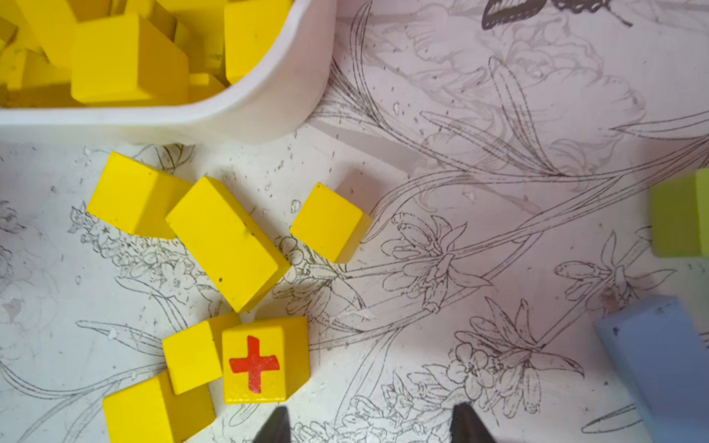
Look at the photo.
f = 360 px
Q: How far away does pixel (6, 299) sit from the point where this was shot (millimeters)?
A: 225 millimeters or so.
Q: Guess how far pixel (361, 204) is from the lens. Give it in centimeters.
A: 18.4 centimeters or so.
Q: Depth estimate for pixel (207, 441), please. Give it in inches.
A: It's about 7.4 inches away.
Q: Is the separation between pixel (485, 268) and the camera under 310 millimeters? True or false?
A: true
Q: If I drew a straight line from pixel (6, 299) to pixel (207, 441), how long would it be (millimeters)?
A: About 149 millimeters, straight-line.
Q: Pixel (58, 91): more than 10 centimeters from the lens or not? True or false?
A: true
